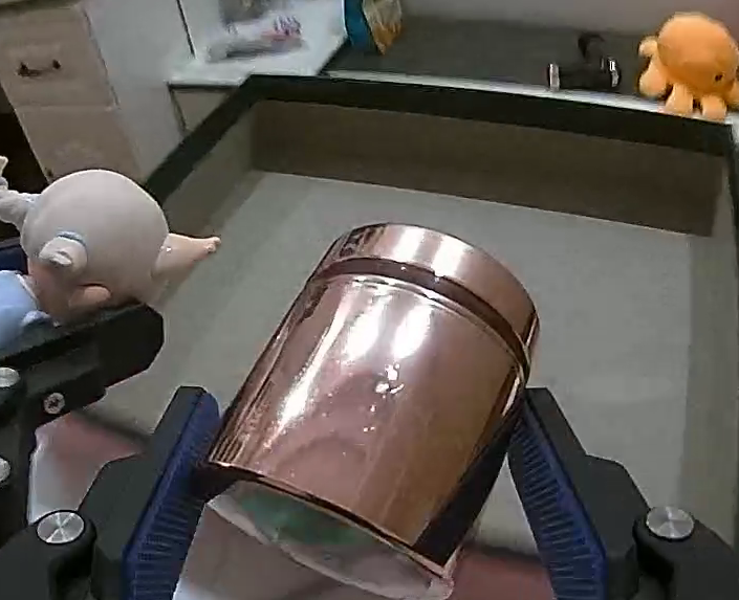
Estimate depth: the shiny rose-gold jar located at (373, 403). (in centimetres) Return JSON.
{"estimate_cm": 9.5}
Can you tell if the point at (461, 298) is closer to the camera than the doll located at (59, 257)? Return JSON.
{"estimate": true}
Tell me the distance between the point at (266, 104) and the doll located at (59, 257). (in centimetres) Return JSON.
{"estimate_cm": 24.8}
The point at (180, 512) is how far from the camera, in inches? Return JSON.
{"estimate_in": 3.6}
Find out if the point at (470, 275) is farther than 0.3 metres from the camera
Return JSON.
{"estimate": false}
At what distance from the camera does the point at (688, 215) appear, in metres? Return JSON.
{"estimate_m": 0.307}
